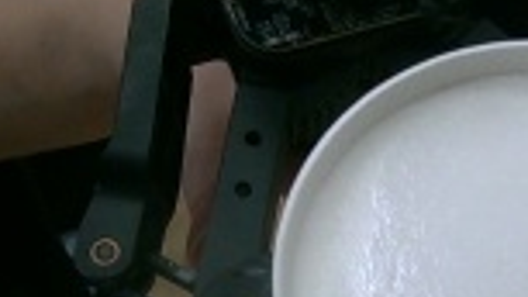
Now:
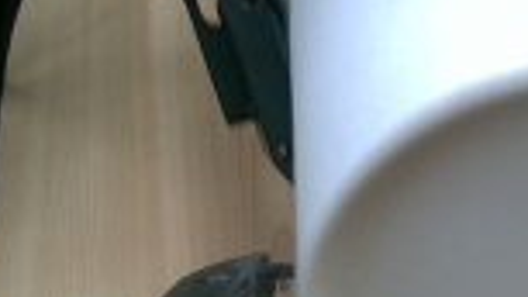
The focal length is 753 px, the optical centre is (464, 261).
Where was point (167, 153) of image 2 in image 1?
hidden
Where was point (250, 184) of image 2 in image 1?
out of view
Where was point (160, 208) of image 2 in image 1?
out of view
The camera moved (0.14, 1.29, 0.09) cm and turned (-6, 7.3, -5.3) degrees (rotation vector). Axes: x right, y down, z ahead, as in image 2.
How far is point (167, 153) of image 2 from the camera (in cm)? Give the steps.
In image 1: hidden, so can't triangulate
Estimated depth ≈ 32.3 cm
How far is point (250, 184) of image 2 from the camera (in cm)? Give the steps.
In image 1: out of view, so can't triangulate
Estimated depth ≈ 30.2 cm
